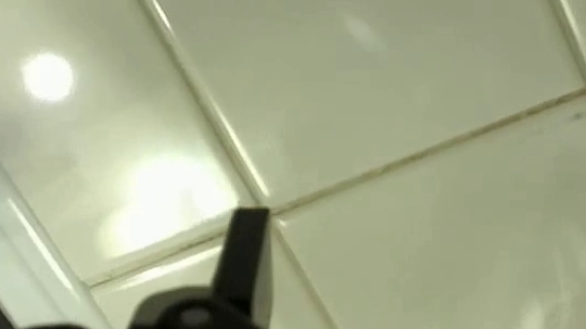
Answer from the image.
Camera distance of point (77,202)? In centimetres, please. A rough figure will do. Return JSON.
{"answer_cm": 28}

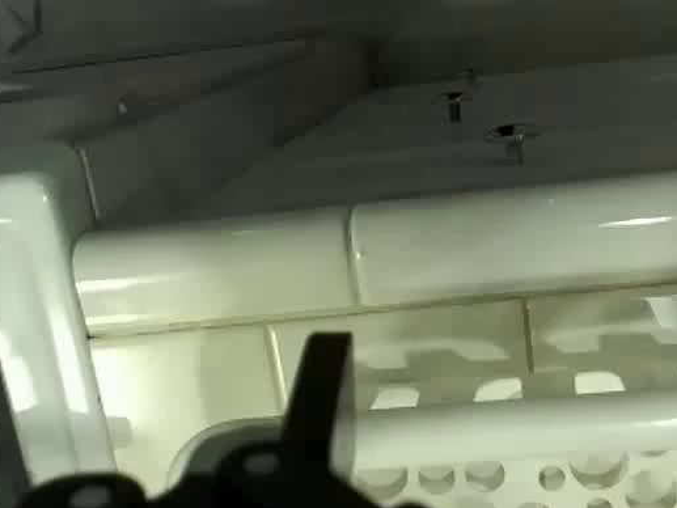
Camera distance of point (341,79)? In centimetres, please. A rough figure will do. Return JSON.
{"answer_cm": 112}

